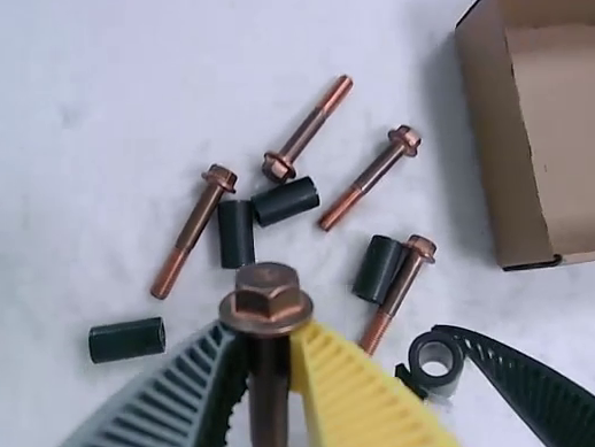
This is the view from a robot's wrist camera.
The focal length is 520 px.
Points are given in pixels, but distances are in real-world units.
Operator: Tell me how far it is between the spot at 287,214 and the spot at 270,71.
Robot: 8.2 centimetres.
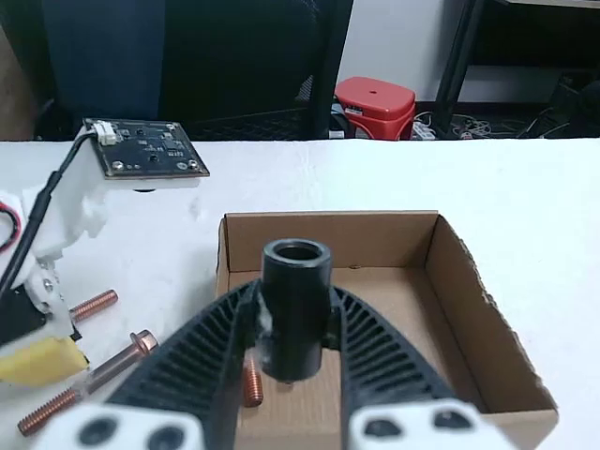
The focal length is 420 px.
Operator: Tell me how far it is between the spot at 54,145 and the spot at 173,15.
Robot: 19.0 centimetres.
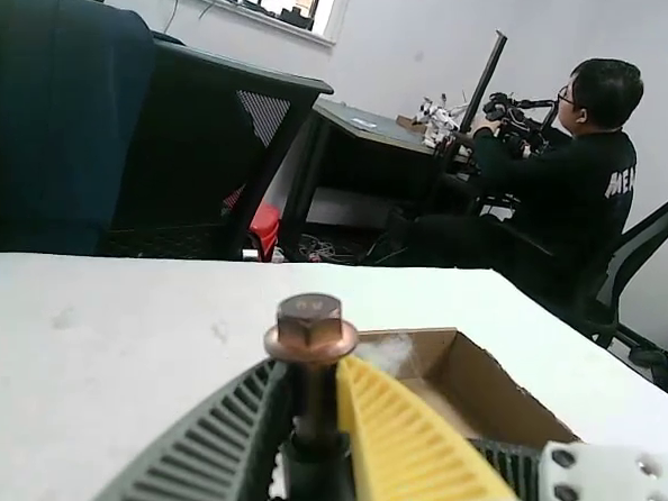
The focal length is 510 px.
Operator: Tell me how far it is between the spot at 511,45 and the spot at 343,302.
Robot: 224.2 centimetres.
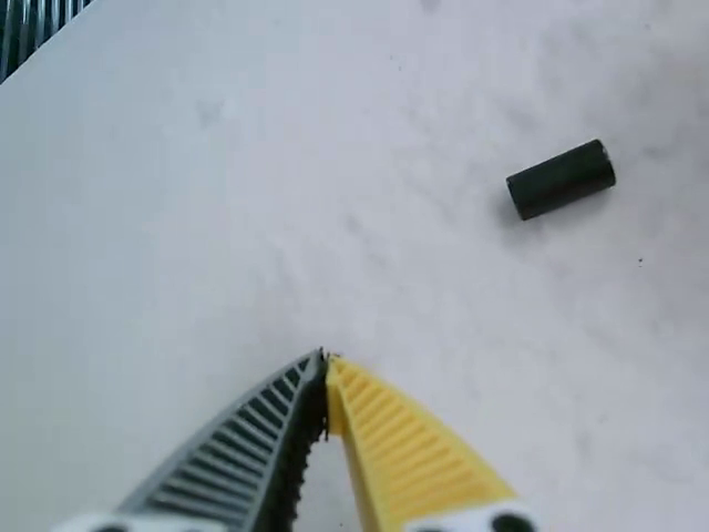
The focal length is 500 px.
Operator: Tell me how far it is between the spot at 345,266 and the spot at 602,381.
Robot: 11.0 centimetres.
